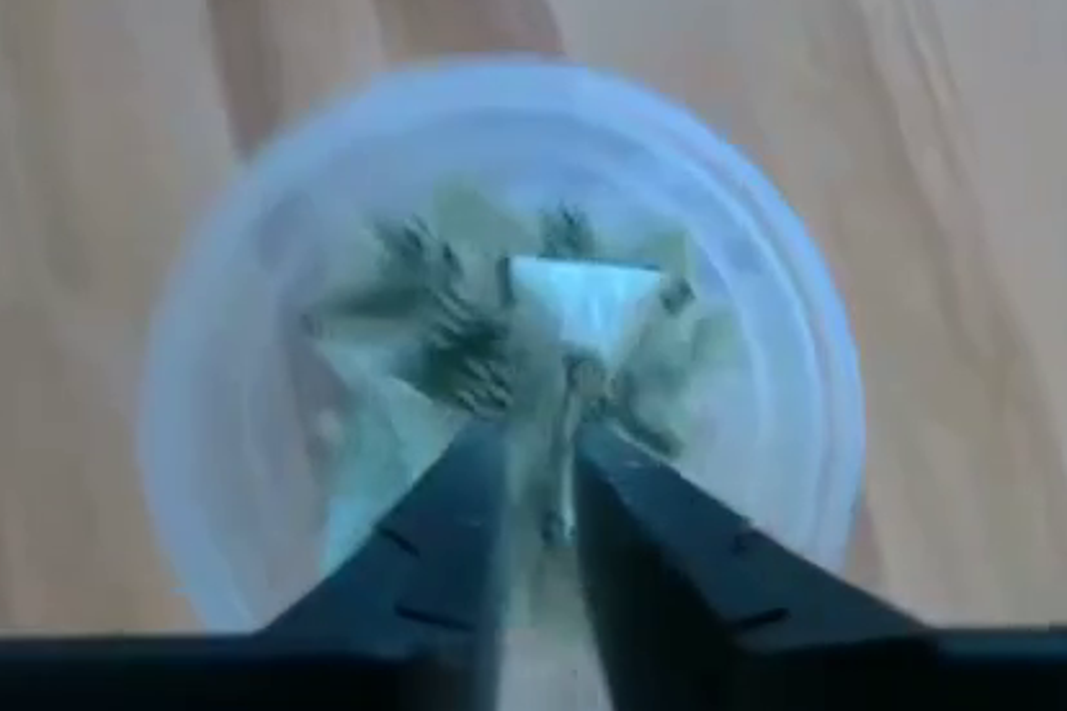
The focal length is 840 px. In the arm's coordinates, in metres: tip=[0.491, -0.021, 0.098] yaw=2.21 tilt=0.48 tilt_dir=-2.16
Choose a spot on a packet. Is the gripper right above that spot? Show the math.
Packet: pixel (588, 315)
Where the gripper would land: (582, 422)
Gap right in the picture ~ 0.004 m
Gap up in the picture ~ 0.021 m
Picture right, in the arm's axes = (cos(yaw), sin(yaw)) = (cos(2.21), sin(2.21)) = (-0.597, 0.803)
Picture up, in the arm's axes = (-sin(yaw), cos(yaw)) = (-0.803, -0.597)
Move = gap right * picture right + gap up * picture up = 0.004 * (-0.597, 0.803) + 0.021 * (-0.803, -0.597) = (-0.019, -0.009) m
Goal = tip + move = (0.491, -0.021) + (-0.019, -0.009) = (0.472, -0.030) m
Length of the move = sqrt((-0.019)**2 + (-0.009)**2) = 0.021 m
Lined up (within 0.02 m)? 0.021 >= 0.02, so no
